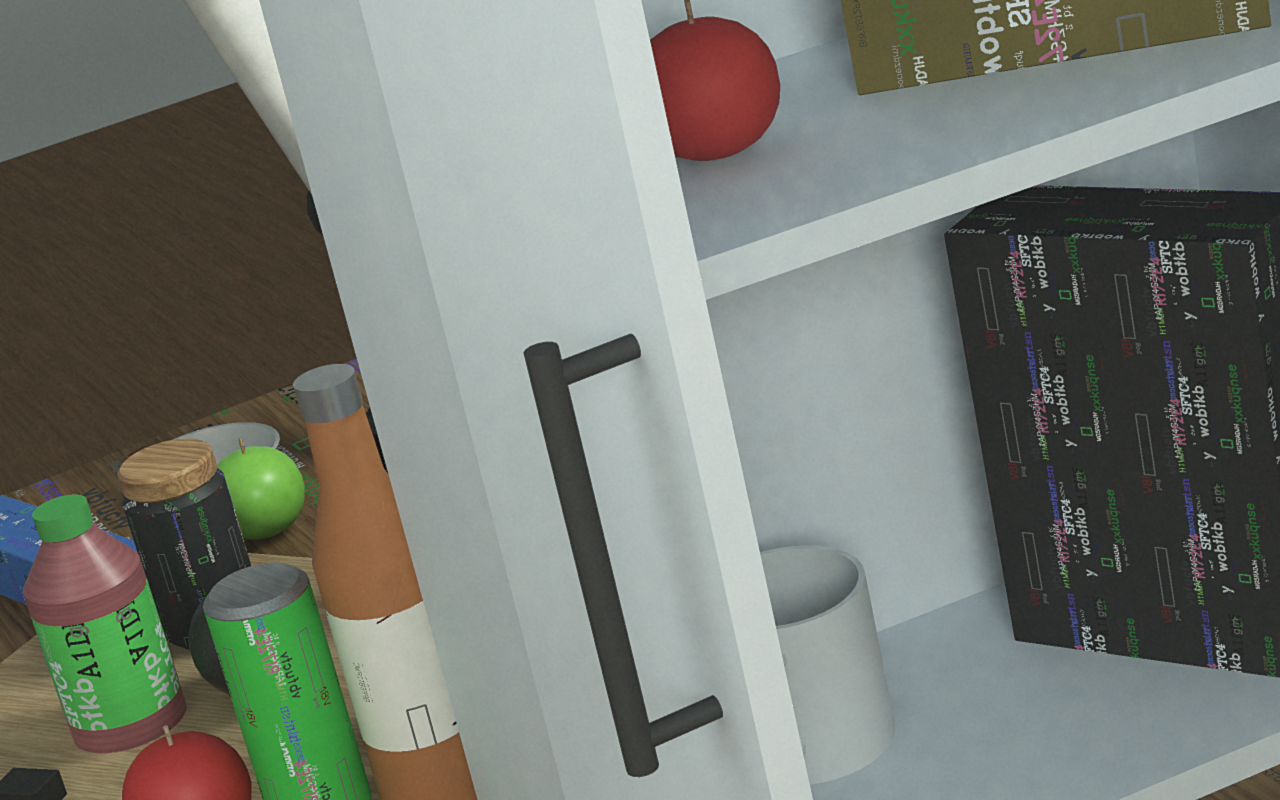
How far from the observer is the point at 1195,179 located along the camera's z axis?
1.372 m

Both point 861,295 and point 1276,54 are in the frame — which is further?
point 861,295

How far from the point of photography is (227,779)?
4.364 feet

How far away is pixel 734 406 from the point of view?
4.310ft

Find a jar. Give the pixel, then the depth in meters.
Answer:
[181,527], 1.523 meters

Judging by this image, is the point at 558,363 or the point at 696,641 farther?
the point at 696,641

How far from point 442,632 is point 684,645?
396 mm

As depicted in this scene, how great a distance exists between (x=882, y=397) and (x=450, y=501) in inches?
11.46

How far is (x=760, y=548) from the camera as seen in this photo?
1344 millimetres

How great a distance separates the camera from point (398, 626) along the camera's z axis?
1.296m

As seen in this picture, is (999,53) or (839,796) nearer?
(999,53)

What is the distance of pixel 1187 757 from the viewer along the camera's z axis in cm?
122.1

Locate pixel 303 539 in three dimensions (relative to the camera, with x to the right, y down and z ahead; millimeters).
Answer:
(-210, 87, 1676)

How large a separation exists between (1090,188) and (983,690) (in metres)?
0.250

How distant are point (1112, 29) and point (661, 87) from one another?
0.203 meters

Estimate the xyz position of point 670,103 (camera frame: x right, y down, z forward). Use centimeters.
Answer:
(1.3, -12.4, 111.8)

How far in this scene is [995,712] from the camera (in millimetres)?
1290

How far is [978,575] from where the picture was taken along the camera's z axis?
1398 millimetres
